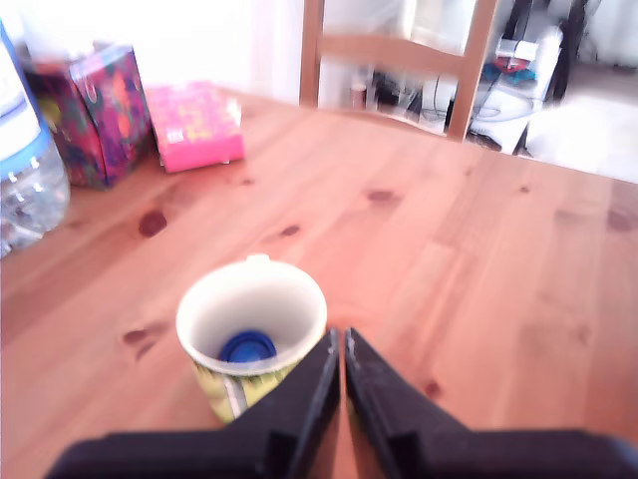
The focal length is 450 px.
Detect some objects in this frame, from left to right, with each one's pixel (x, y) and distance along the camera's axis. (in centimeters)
- clear plastic water bottle: [35, 192], 39.6 cm
- dark floral tissue box: [94, 106], 42.7 cm
- pink box: [194, 125], 50.9 cm
- blue bottle cap: [248, 345], 28.9 cm
- white and yellow mug: [280, 300], 28.7 cm
- wooden chair: [400, 55], 78.6 cm

